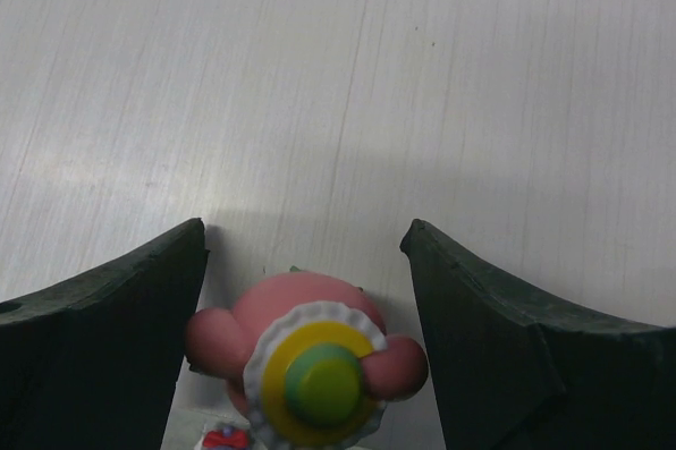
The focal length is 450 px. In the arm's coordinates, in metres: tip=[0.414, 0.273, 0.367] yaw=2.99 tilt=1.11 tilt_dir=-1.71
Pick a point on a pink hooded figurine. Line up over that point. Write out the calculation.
Pink hooded figurine: at (311, 365)
Spot straight below the gripper: (306, 232)
Offset right in the picture ~ 0.006 m
Offset up in the picture ~ -0.032 m
Picture right, in the arm's axes = (cos(yaw), sin(yaw)) = (cos(2.99), sin(2.99)) = (-0.989, 0.151)
Picture up, in the arm's axes = (-sin(yaw), cos(yaw)) = (-0.151, -0.989)
Move = offset right * picture right + offset up * picture up = 0.006 * (-0.989, 0.151) + (-0.032) * (-0.151, -0.989) = (-0.001, 0.033) m
Goal = tip + move = (0.414, 0.273) + (-0.001, 0.033) = (0.413, 0.306) m
Length of the move = sqrt((-0.001)**2 + 0.033**2) = 0.033 m
Already lined up (within 0.02 m)? 0.033 >= 0.02, so no
